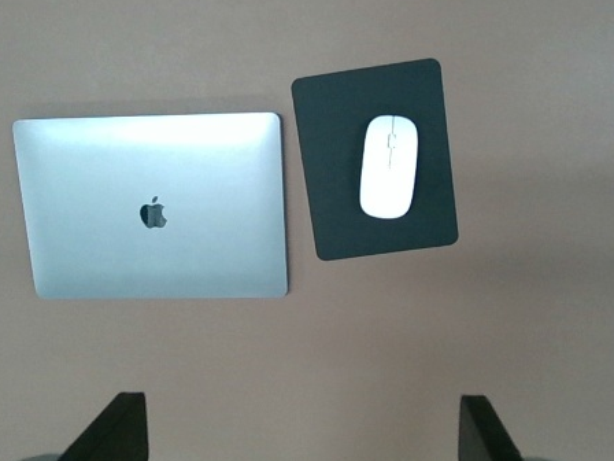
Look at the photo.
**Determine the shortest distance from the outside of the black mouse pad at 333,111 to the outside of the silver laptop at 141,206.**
1.7 centimeters

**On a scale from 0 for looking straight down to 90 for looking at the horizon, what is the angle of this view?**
13°

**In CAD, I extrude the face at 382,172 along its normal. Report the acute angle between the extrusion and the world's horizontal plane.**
88°

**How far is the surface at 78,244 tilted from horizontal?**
2°

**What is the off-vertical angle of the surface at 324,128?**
90°

